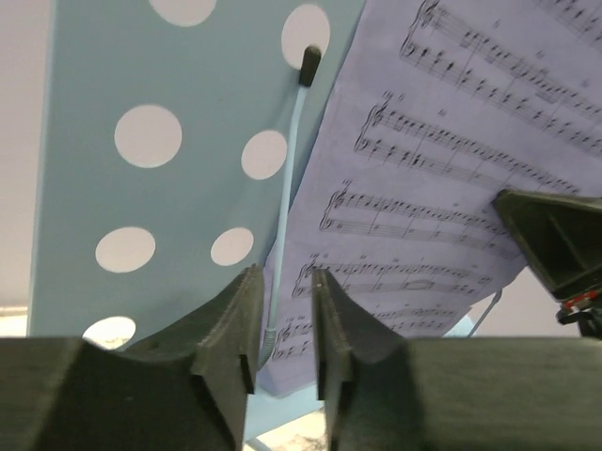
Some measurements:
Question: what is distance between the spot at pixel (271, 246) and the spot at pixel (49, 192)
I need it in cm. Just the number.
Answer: 9.1

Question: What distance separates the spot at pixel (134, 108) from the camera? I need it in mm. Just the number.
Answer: 105

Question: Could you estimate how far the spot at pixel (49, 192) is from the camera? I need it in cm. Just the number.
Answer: 10.5

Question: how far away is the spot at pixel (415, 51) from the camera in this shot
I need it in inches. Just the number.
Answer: 5.7

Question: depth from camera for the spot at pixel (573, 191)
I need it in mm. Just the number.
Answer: 240

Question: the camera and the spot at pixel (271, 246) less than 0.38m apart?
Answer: yes

